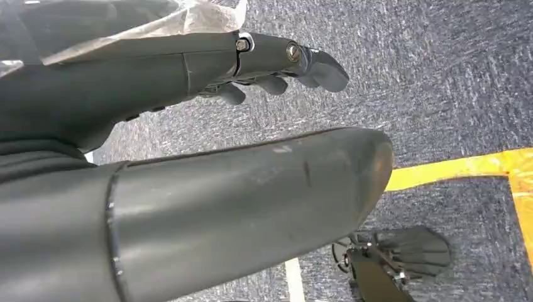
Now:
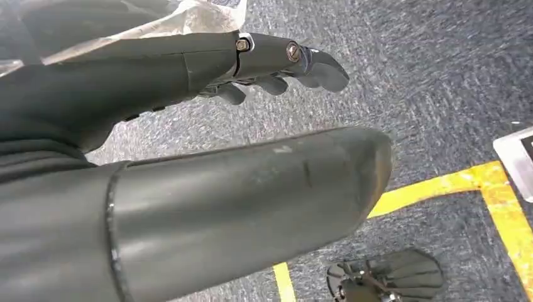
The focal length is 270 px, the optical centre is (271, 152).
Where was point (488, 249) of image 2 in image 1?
[503, 236]
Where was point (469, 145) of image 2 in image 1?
[506, 127]
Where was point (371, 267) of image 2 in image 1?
[379, 240]
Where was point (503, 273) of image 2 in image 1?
[515, 260]
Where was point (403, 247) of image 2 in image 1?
[413, 224]
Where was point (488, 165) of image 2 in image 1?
[522, 151]
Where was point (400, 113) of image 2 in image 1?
[434, 86]
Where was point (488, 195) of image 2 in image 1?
[515, 183]
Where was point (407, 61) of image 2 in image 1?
[452, 27]
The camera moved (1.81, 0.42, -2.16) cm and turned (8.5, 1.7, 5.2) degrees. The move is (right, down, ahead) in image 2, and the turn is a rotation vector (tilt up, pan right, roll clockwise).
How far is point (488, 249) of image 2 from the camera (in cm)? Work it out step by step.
Match in image 1: (503, 236)
Lens distortion: small
With the camera's turn undone = (503, 236) rotated by (-8.5, -1.7, -5.2) degrees = (510, 257)
Parallax in x = 510 - 488 = 22 px
Pixels from centre = 510 - 271 = 239 px
Depth = (focal length × move right - pixels from centre × move ahead) / parallax = (270 × 1.81 - 239 × (-2.16)) / 22 = (488.7 - (-516.24)) / 22 = 1004.94 / 22 = 45.7 cm
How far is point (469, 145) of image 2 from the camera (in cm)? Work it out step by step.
Match in image 1: (506, 127)
Lens distortion: small
With the camera's turn undone = (506, 127) rotated by (-8.5, -1.7, -5.2) degrees = (489, 147)
Parallax in x = 489 - 469 = 20 px
Pixels from centre = 489 - 271 = 218 px
Depth = (focal length × move right - pixels from centre × move ahead) / parallax = (270 × 1.81 - 218 × (-2.16)) / 20 = (488.7 - (-470.88)) / 20 = 959.58 / 20 = 48.0 cm
